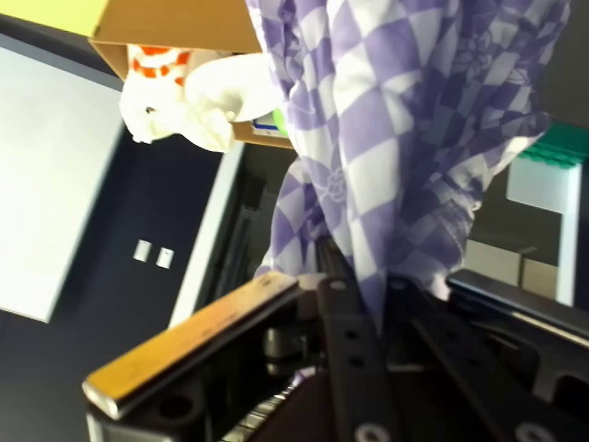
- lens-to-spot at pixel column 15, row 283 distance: 2.17 metres
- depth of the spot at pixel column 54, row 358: 2.13 metres
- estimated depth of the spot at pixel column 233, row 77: 0.86 metres
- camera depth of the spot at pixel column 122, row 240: 2.30 metres
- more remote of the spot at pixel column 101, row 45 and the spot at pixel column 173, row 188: the spot at pixel column 173, row 188
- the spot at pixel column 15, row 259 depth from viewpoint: 2.19 metres
